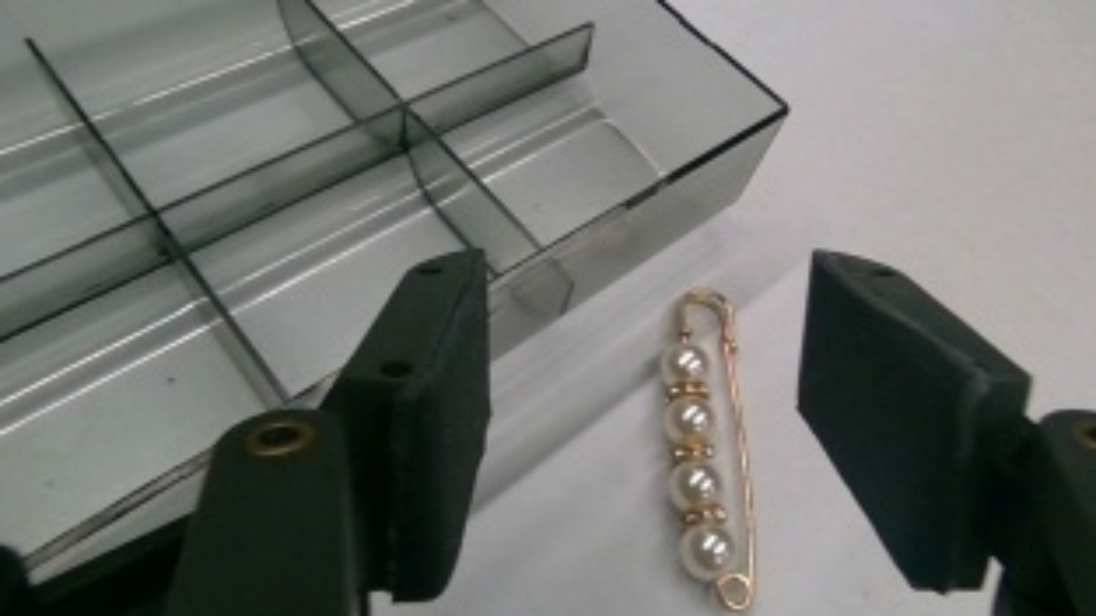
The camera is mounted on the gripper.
- What's the real length of the pearl-and-gold earring, longest dimension, in mm? Answer in JSON.
- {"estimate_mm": 73}
